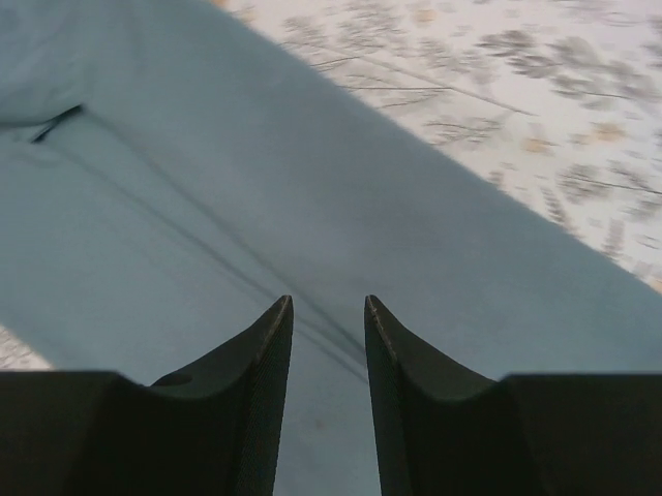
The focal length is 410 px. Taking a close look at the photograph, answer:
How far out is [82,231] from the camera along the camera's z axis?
0.272 meters

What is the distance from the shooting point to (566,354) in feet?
0.739

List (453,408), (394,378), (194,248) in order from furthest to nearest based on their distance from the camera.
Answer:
(194,248), (394,378), (453,408)

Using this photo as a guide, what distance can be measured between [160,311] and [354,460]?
0.150 meters

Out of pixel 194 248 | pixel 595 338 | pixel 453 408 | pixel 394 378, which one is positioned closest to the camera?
pixel 453 408

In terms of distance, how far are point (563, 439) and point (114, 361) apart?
28.4 centimetres

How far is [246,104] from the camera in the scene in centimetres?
26.6

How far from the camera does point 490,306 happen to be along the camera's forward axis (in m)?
0.233

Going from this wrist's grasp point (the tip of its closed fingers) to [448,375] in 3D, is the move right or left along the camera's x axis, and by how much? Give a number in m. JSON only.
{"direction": "right", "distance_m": 0.024}

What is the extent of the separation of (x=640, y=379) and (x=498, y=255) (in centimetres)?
21.4

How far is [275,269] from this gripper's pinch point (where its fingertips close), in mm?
108

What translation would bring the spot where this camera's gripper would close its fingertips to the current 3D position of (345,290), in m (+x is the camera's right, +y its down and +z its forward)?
(0.010, 0.004, 0.095)

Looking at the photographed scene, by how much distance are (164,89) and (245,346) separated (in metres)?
0.242

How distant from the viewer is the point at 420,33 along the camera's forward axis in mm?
256

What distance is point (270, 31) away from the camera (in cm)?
26.9

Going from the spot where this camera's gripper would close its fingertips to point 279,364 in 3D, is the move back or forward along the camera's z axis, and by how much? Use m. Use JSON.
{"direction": "back", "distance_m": 0.040}

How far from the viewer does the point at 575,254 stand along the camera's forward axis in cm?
23.0

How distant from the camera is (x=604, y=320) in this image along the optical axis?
0.736 ft

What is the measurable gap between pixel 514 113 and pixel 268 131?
5.99 inches

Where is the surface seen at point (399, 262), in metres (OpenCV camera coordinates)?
(0.041, 0.006, 0.242)

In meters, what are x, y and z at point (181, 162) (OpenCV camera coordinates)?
(-0.099, -0.059, 0.267)

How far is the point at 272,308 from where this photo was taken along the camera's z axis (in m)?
0.128

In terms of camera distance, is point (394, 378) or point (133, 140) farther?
point (133, 140)

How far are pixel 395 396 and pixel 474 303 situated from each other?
17.5 centimetres

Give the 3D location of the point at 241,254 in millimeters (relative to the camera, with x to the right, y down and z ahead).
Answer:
(-56, 1, 255)

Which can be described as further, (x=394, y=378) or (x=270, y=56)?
(x=270, y=56)

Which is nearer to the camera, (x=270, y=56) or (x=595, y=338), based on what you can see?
(x=595, y=338)
